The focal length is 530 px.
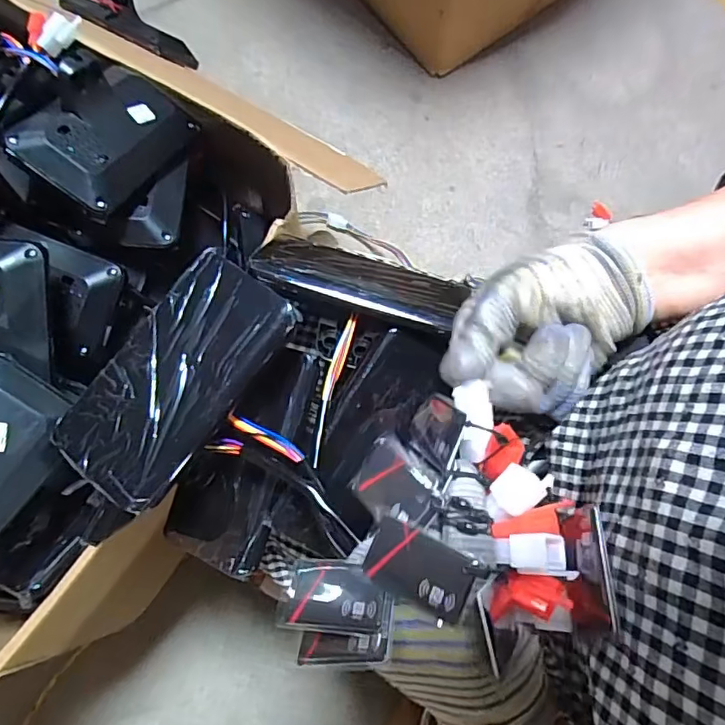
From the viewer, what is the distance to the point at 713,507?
18.9 cm

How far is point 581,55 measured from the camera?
40.04 inches

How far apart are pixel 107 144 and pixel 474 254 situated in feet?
2.07

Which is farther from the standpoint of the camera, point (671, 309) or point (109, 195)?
point (109, 195)

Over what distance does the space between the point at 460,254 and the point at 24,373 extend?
2.323 feet

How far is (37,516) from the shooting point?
427 millimetres

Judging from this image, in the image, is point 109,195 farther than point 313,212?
No

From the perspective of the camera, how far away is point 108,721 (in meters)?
0.75

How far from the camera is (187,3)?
1054mm

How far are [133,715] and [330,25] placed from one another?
1237mm

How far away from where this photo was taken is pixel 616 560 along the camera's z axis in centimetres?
21.7

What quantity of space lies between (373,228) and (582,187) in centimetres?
39.5

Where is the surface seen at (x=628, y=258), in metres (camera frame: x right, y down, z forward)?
(0.149, -0.058, 0.296)

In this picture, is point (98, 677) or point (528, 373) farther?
point (98, 677)

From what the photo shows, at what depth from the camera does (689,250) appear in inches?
12.12

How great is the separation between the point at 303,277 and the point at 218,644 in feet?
2.14

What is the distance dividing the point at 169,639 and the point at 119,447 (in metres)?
0.59

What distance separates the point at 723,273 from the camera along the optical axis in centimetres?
30.5

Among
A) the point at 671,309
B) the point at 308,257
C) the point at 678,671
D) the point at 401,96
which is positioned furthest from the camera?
the point at 401,96

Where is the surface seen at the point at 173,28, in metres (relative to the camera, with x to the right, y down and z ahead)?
(-0.365, -0.645, 1.037)

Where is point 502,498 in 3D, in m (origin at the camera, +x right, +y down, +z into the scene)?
(0.067, 0.065, 0.256)

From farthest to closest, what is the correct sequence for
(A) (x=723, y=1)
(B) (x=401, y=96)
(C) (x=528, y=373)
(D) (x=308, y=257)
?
(A) (x=723, y=1) → (B) (x=401, y=96) → (D) (x=308, y=257) → (C) (x=528, y=373)

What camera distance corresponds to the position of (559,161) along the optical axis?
0.97m
